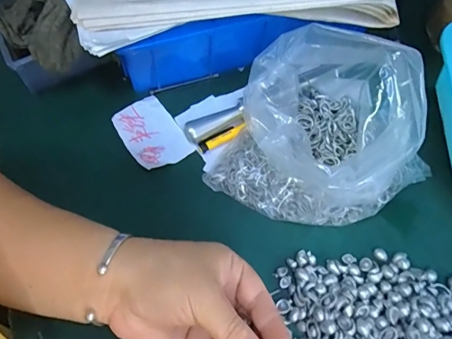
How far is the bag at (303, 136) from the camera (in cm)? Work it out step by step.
Endpoints: (202, 174), (431, 174)
True span ≈ 19.1 cm
Span in pixels = 431 - 202 = 229 px
Focal length ≈ 380 px
Depth = focal length * true span / span in pixels = 380 * 19.1 / 229 = 31.7 cm
